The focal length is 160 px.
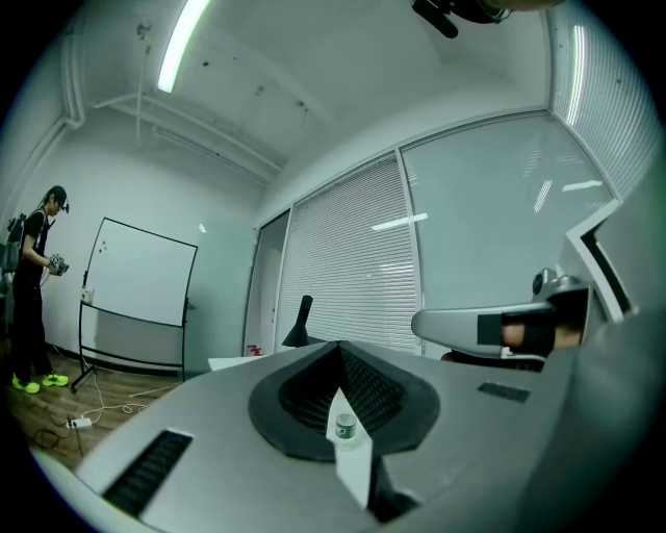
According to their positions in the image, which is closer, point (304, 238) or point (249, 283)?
point (304, 238)

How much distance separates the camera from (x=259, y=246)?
2.21 meters

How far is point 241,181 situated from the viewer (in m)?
2.13

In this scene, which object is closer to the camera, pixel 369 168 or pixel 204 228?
pixel 369 168

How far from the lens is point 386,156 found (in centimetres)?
102.3

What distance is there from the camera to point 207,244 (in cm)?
171.5

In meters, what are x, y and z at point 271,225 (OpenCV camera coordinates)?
(-0.912, -0.583, 2.117)

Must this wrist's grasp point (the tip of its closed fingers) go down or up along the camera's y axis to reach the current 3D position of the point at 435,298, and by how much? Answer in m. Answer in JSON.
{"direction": "down", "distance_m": 0.101}

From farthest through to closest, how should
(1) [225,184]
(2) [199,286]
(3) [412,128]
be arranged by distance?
1. (1) [225,184]
2. (2) [199,286]
3. (3) [412,128]

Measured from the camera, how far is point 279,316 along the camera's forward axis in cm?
139.4

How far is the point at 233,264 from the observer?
192.6 cm

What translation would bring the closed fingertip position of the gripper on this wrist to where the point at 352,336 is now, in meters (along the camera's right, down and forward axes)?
(0.097, 0.376, 0.790)

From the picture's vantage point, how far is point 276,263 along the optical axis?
84.78 inches

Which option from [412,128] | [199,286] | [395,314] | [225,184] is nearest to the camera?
[395,314]

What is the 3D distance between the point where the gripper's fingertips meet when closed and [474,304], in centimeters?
77.0

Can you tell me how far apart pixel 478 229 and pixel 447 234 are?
154 mm

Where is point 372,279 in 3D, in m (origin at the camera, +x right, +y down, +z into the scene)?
(0.221, 0.080, 0.917)

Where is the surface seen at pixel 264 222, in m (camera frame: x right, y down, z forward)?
(-0.989, -0.620, 2.068)

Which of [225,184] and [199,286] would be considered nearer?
[199,286]

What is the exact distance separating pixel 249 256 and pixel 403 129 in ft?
7.58

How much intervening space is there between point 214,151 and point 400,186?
2712mm

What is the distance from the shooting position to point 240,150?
1883 mm

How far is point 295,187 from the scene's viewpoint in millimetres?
1734

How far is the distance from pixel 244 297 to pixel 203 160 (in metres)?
2.16

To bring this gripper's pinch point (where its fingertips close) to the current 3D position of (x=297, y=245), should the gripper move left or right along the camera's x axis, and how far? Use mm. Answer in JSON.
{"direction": "left", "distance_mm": 371}

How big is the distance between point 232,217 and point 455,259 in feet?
8.35

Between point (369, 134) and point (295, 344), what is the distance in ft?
5.59
